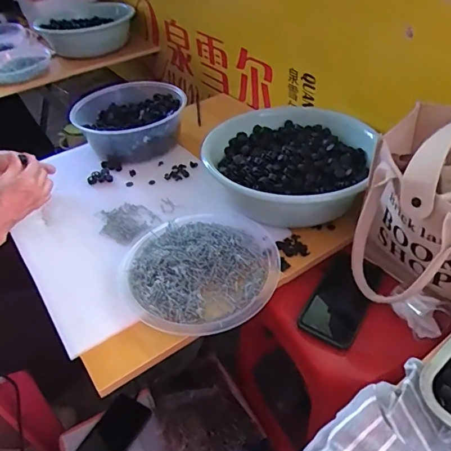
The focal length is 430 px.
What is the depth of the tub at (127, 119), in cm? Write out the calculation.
Edge pixels: (69, 119), (180, 119)
Real size ≈ 23.7 cm
Size in pixels = 180 − 69 = 111 px
Distance from the camera = focal length × real size / size in pixels = 430 × 23.7 / 111 = 91.8 cm
